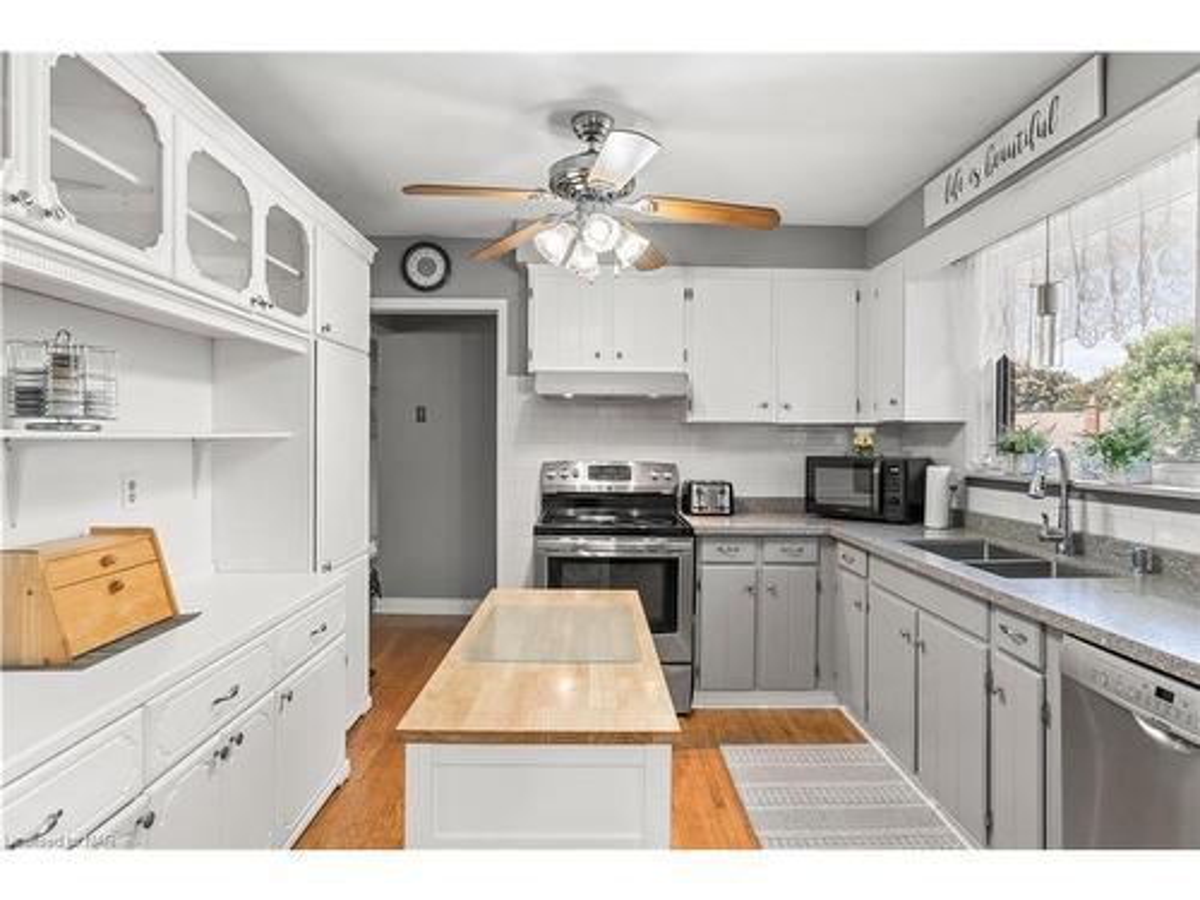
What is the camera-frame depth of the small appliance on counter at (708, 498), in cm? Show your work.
Edge pixels: (680, 498), (734, 498)
Physical span across the view ≈ 30.6 cm
Span in the image = 734 − 680 = 54 px
Focal length ≈ 710 px
Depth = focal length × physical span / span in the image = 710 × 30.6 / 54 = 402.3 cm
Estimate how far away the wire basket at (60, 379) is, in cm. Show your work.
Edge pixels: (4, 378), (117, 378)
Physical span across the view ≈ 26.2 cm
Span in the image = 117 − 4 = 113 px
Depth = focal length × physical span / span in the image = 710 × 26.2 / 113 = 164.6 cm
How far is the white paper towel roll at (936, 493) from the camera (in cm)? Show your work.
Edge pixels: (939, 464), (937, 529)
Physical span across the view ≈ 30.7 cm
Span in the image = √((939 − 937)² + (529 − 464)²) = 65 px
Depth = focal length × physical span / span in the image = 710 × 30.7 / 65 = 335.3 cm
